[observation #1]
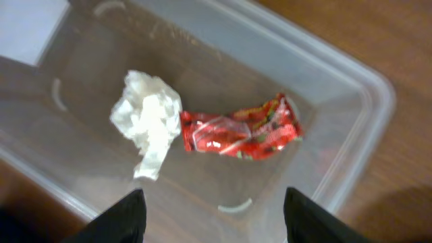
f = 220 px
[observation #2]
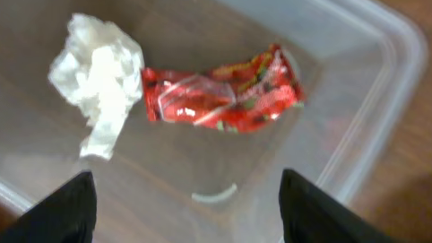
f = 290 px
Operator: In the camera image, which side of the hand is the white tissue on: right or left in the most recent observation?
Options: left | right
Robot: left
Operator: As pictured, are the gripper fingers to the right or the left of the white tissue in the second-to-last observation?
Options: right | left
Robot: right
